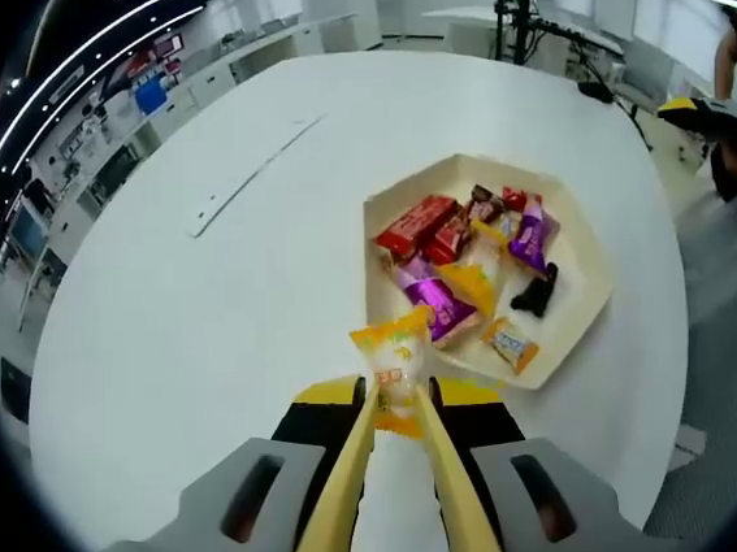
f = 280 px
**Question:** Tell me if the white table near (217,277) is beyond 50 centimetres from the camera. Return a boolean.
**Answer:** false

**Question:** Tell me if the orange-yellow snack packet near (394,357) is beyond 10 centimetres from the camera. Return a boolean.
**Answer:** true

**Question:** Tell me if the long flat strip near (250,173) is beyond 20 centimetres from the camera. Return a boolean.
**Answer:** true

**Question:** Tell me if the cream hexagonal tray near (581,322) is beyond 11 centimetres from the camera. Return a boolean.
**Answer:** true

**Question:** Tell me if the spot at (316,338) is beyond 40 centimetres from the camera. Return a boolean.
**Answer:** false

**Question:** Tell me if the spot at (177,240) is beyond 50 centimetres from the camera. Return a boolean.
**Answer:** false

